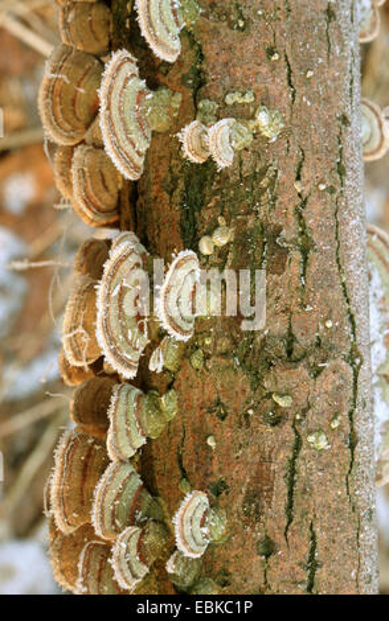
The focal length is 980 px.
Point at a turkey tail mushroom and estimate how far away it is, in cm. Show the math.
Pixel: (131, 114)
Edge pixels: (129, 52), (134, 180)
Span in the image = √((134 − 129)² + (180 − 52)²) = 128 px
Actual span ≈ 3.6 cm
Depth = focal length × actual span ÷ span in the image = 980 × 3.6 ÷ 128 = 27.6 cm
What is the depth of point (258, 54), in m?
0.274
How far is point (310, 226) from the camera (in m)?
0.272
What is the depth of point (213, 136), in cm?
26.4
